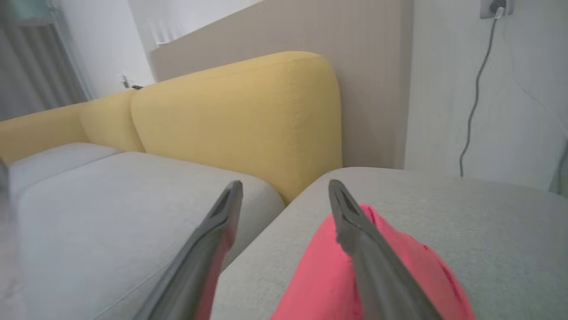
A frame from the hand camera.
Operator: Which one is more distant from the lens: point 53,133 or point 161,140?
Options: point 53,133 | point 161,140
Robot: point 53,133
Operator: Depth estimate for point 54,63, please.
Options: 227.7 centimetres | 494.4 centimetres
Robot: 227.7 centimetres
Operator: Tell me which of point 349,90 and point 176,211 sits nearer to the lens.
Options: point 349,90 | point 176,211
Robot: point 176,211
